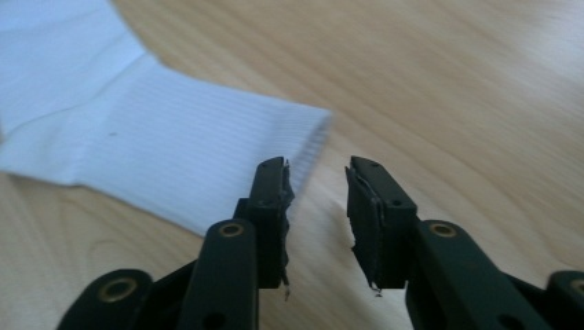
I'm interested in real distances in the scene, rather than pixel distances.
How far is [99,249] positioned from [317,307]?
9.6 centimetres

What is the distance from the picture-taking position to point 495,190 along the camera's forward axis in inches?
5.13

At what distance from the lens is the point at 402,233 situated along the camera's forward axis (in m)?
0.074

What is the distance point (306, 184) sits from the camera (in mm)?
135

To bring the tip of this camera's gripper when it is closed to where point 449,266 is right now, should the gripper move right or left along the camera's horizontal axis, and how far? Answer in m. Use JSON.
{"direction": "right", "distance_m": 0.022}

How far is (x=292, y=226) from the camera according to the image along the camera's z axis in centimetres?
12.8

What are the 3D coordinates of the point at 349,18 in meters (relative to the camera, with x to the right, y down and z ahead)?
(0.034, -0.085, 0.174)

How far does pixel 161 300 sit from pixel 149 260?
7.5 cm

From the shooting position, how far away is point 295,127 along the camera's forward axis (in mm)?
139

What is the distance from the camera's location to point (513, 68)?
0.509 ft

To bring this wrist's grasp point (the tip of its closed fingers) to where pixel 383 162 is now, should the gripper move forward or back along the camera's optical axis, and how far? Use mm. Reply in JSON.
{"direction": "forward", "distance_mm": 25}

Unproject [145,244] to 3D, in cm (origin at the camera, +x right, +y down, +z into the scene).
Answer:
(-6.3, 3.4, 12.8)

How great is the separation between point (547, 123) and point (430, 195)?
7.1 centimetres

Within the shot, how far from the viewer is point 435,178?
13.4 cm

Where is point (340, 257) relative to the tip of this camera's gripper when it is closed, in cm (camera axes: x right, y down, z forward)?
(1.1, 3.2, 1.0)

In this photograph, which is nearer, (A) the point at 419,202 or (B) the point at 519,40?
(A) the point at 419,202

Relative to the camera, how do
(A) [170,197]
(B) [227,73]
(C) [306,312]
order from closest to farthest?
(C) [306,312] → (A) [170,197] → (B) [227,73]

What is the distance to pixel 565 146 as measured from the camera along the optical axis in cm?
13.7

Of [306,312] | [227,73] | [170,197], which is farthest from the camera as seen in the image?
[227,73]

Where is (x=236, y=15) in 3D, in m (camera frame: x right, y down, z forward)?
(-0.033, -0.089, 0.179)

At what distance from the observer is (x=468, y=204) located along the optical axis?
128 mm

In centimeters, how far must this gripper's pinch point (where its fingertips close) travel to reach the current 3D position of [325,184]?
2.4

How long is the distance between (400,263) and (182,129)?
0.387ft

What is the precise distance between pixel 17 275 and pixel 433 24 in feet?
0.782

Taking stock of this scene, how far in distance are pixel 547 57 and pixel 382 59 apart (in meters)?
0.086

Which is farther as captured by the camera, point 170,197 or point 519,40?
point 519,40
